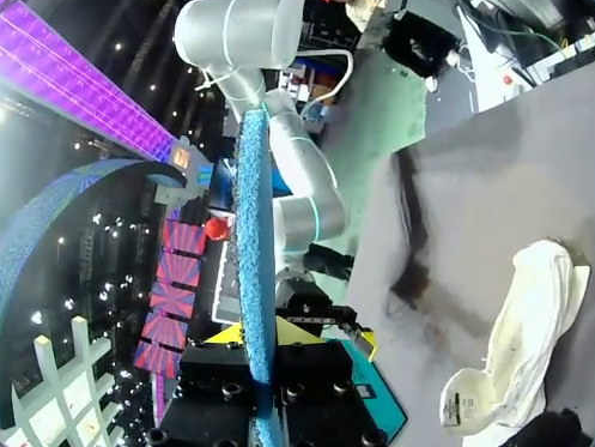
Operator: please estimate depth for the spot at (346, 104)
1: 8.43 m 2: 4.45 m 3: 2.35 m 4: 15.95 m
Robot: 2: 4.45 m
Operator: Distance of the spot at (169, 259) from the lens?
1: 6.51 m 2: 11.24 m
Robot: 1: 6.51 m
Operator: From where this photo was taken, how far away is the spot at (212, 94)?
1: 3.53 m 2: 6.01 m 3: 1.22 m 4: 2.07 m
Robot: 2: 6.01 m
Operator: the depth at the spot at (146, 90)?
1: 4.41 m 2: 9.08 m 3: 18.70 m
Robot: 1: 4.41 m
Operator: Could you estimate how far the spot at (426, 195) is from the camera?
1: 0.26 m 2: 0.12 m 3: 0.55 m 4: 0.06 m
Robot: 3: 0.55 m
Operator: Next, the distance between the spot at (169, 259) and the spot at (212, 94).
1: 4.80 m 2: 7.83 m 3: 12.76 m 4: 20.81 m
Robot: 1: 4.80 m
